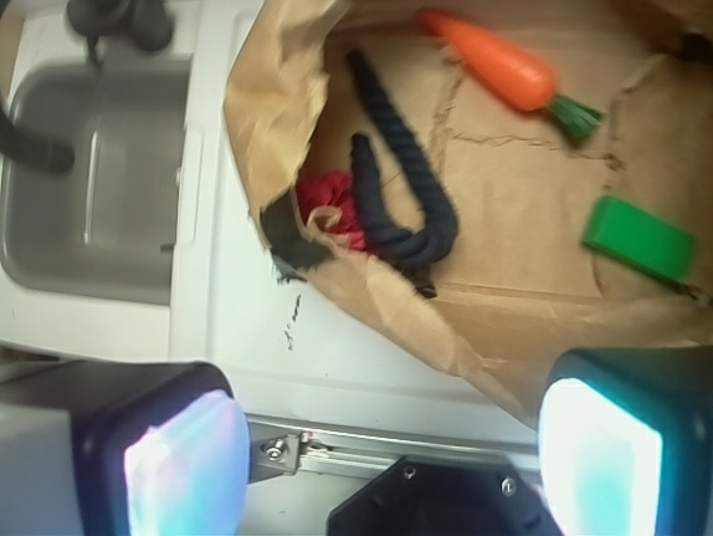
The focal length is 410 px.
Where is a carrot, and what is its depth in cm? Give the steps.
Pixel: (512, 72)
Edges: (418, 19), (598, 125)
Size in the image = √((598 − 418)² + (125 − 19)²) = 209 px
Actual size ≈ 12.8 cm
Distance from the camera = focal length × actual size ÷ size in the image = 410 × 12.8 ÷ 209 = 25.1 cm
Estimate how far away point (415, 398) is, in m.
0.257
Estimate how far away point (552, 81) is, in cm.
23.3
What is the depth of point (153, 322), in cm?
29.5
